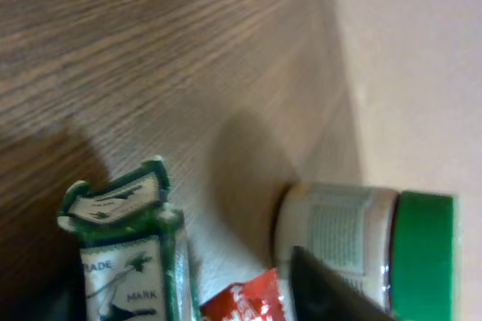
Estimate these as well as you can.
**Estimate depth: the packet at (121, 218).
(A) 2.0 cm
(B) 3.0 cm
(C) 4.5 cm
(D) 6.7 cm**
D

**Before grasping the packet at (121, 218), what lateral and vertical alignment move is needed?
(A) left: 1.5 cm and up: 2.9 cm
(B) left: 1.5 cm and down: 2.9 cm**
A

